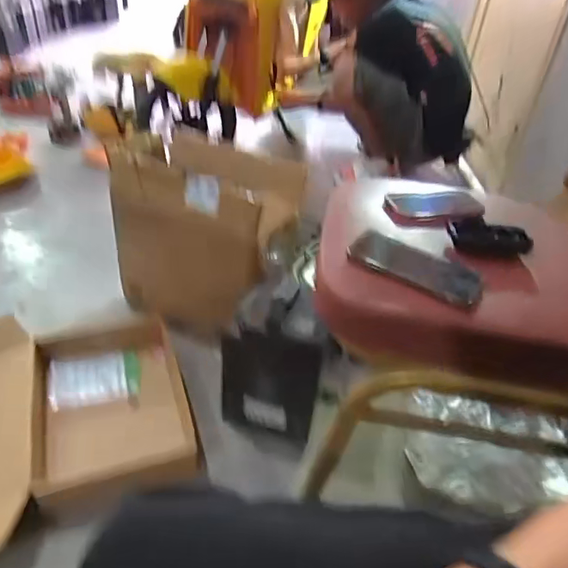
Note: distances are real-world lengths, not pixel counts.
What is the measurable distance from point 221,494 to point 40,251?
4.182ft

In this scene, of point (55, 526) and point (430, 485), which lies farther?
point (430, 485)

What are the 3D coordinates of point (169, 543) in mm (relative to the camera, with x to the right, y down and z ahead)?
(-76, 173, 326)

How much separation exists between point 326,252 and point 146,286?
1.773ft

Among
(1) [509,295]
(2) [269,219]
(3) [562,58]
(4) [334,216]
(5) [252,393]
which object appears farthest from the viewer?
(3) [562,58]

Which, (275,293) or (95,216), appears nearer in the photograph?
(275,293)

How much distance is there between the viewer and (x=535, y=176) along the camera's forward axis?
1680mm

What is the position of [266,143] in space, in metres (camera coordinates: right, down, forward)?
(-0.083, -0.677, 2.357)

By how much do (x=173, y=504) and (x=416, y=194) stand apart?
64.4cm

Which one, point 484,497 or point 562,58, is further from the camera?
point 562,58

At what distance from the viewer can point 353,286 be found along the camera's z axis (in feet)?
1.925

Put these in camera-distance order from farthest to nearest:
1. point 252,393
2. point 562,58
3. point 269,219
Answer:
point 562,58
point 269,219
point 252,393

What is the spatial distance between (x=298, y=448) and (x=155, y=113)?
1.990 m

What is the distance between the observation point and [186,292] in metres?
1.110

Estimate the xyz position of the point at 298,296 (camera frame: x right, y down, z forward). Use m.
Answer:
(0.024, 0.020, 0.829)

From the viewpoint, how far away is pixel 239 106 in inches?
81.89

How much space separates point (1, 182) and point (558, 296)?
1.776 meters

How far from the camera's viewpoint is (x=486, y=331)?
571mm

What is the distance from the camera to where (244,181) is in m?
1.274

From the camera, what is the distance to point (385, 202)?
2.579 feet

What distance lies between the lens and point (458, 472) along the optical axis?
0.920 metres

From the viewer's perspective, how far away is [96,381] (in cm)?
103.1

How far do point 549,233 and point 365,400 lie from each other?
70.2cm
